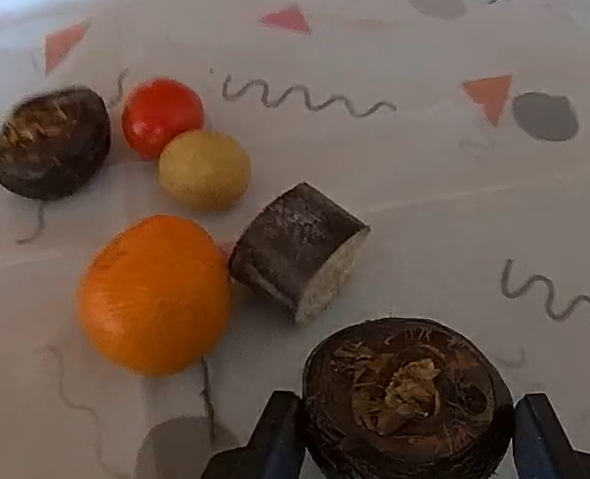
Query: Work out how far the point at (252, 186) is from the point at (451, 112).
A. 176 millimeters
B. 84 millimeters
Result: B
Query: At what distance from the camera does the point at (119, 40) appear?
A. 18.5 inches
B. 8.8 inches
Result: B
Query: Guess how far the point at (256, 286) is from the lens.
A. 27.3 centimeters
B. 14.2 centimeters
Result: B
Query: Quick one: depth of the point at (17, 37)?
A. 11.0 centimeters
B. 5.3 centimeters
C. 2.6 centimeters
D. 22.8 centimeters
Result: D
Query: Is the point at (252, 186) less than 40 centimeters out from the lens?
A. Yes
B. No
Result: A
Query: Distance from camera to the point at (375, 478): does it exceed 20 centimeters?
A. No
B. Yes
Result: A
